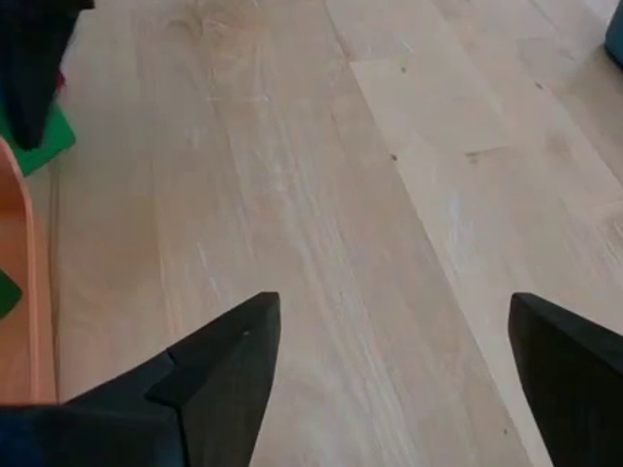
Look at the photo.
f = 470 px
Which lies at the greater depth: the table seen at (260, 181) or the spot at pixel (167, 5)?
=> The spot at pixel (167, 5)
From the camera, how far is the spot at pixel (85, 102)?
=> Approximately 30.0 cm
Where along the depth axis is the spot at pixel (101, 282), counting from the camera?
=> Approximately 23.7 cm
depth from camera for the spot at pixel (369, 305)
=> Approximately 23.5 cm
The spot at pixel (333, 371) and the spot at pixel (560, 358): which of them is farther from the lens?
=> The spot at pixel (333, 371)
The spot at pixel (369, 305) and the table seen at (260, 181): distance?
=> Approximately 9.5 cm
